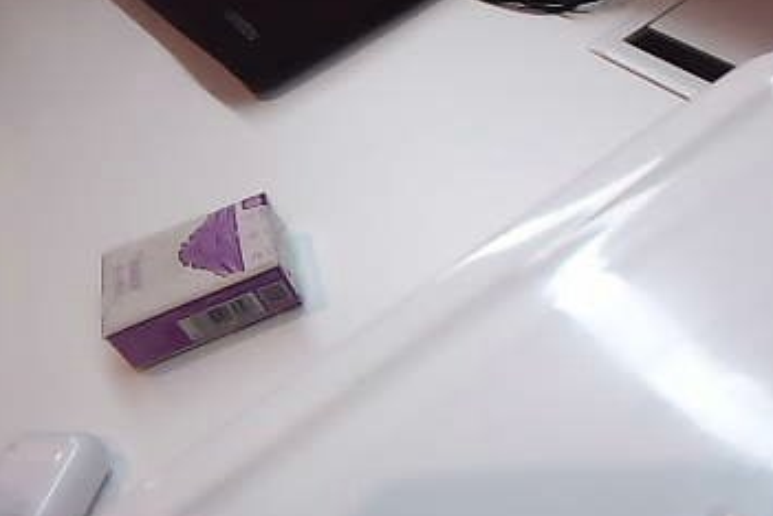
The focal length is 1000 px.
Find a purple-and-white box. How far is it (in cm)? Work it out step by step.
Pixel: (208, 276)
Edges: (102, 317), (283, 249)
Size in pixels = √((283 − 102)² + (317 − 249)²) = 193 px
Actual size ≈ 7.7 cm
Distance from the camera = focal length × actual size / size in pixels = 1000 × 7.7 / 193 = 39.9 cm
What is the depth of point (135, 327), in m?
0.400
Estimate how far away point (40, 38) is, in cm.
68.1
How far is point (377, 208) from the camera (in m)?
0.456
